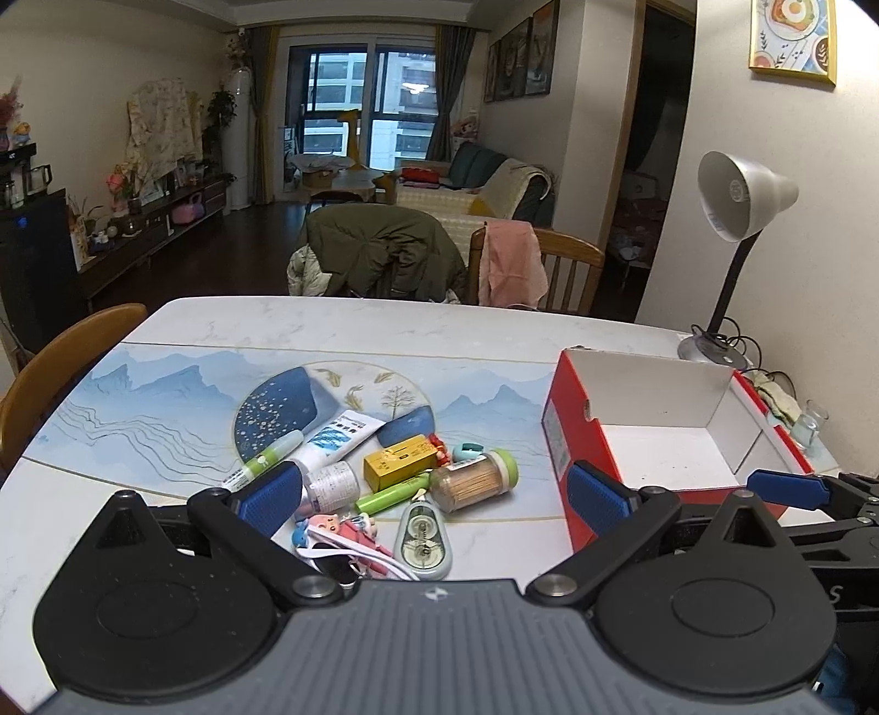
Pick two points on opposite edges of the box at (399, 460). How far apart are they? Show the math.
True size ≈ 3.7 cm
Opposite edges: (393, 445), (407, 478)
Apparent size = √((407 − 393)² + (478 − 445)²) = 36 px
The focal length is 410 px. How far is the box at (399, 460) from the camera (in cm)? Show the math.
Depth = focal length × true size ÷ apparent size = 410 × 3.7 ÷ 36 = 42.1 cm
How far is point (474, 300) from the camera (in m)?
1.35
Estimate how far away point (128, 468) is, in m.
0.37
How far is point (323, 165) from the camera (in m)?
3.06
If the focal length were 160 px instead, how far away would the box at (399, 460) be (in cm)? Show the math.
Depth = focal length × true size ÷ apparent size = 160 × 3.7 ÷ 36 = 16.4 cm
